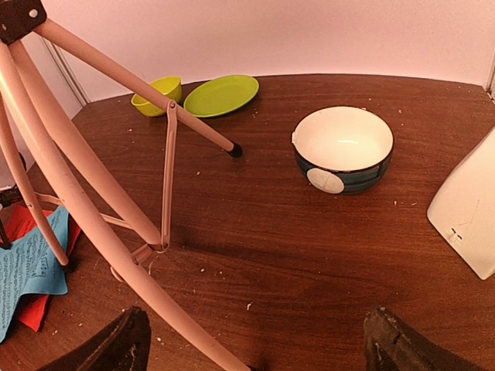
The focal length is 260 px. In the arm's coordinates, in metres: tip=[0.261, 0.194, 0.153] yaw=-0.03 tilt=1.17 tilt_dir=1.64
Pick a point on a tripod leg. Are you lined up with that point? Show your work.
Tripod leg: at (63, 181)
Spot straight below the gripper: (292, 354)
Offset right in the picture: about -0.084 m
Offset up in the picture: about 0.051 m
Picture right, in the arm's axes = (cos(yaw), sin(yaw)) = (cos(-0.03), sin(-0.03)) = (1.000, -0.030)
Picture up, in the arm's axes = (-sin(yaw), cos(yaw)) = (0.030, 1.000)
Move = offset right * picture right + offset up * picture up = -0.084 * (1.000, -0.030) + 0.051 * (0.030, 1.000) = (-0.082, 0.054) m
Goal = tip + move = (0.261, 0.194) + (-0.082, 0.054) = (0.179, 0.248) m
Length of the move = sqrt((-0.082)^2 + 0.054^2) = 0.098 m
Lined up (within 0.02 m)? 0.098 >= 0.02, so no
